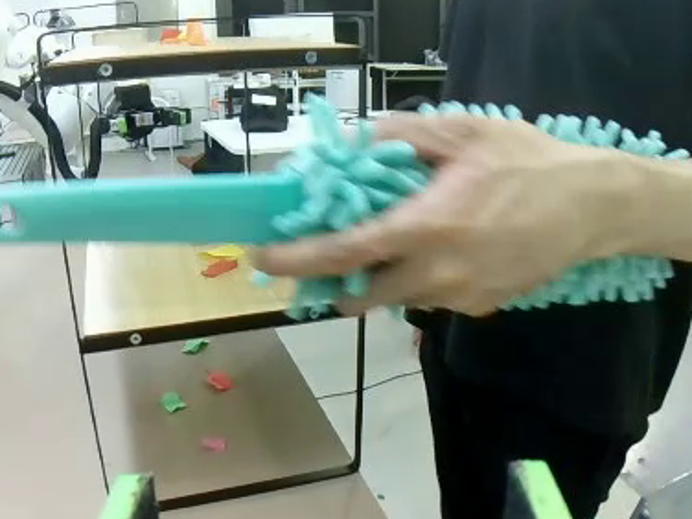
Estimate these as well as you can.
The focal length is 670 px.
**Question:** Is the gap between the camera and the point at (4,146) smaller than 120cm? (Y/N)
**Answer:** N

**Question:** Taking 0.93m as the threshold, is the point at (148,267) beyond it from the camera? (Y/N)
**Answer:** N

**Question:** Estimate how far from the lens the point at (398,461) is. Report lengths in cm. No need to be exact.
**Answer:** I'd estimate 185cm.

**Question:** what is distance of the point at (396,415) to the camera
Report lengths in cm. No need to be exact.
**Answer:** The depth is 208cm.

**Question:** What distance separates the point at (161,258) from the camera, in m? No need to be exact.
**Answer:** That's 0.56m.

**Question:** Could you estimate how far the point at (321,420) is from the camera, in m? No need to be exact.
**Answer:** The camera is 0.61m from the point at (321,420).

